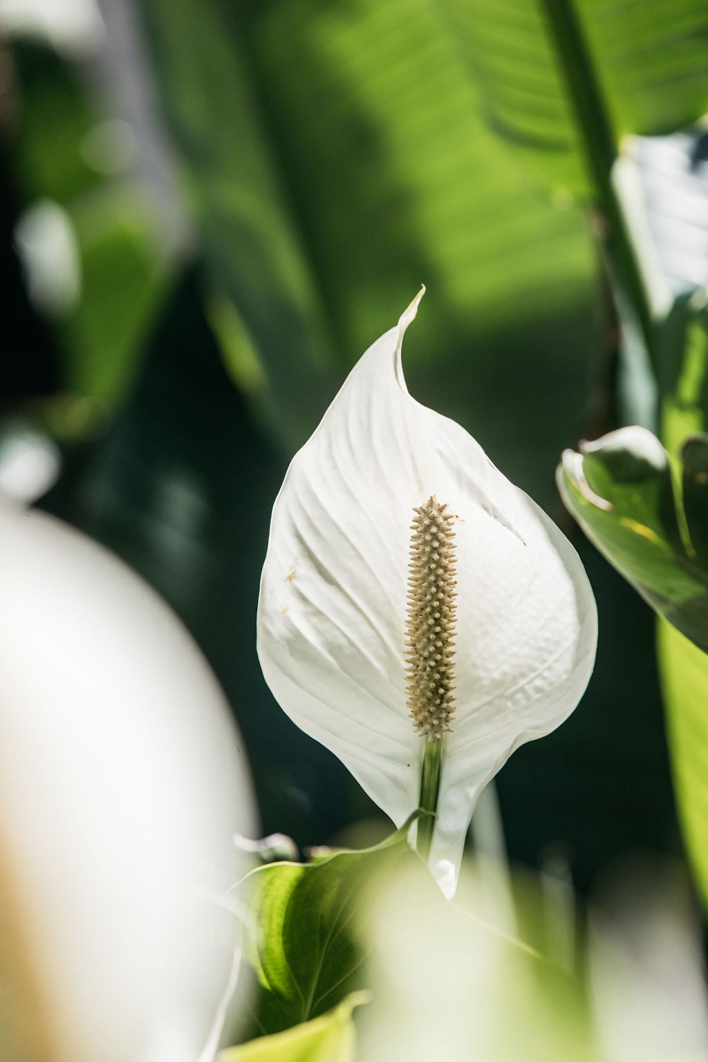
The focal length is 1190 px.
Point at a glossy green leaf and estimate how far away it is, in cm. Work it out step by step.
Pixel: (311, 929)
Endpoints: (260, 1029), (417, 812)
Size in pixels = √((417 − 260)² + (1029 − 812)²) = 268 px
Real size ≈ 6.3 cm
Depth = focal length × real size ÷ size in pixels = 1190 × 6.3 ÷ 268 = 28.0 cm
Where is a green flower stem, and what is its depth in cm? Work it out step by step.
Pixel: (429, 796)
Endpoints: (424, 859), (438, 738)
Size in pixels = √((438 − 424)² + (859 − 738)²) = 122 px
Real size ≈ 2.9 cm
Depth = focal length × real size ÷ size in pixels = 1190 × 2.9 ÷ 122 = 28.3 cm
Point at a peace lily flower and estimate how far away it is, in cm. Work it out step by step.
Pixel: (420, 603)
Endpoints: (364, 357), (453, 888)
Size in pixels = √((453 − 364)² + (888 − 357)²) = 538 px
Real size ≈ 12.8 cm
Depth = focal length × real size ÷ size in pixels = 1190 × 12.8 ÷ 538 = 28.3 cm
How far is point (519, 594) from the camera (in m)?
0.278
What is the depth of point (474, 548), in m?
0.281
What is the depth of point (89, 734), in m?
0.308
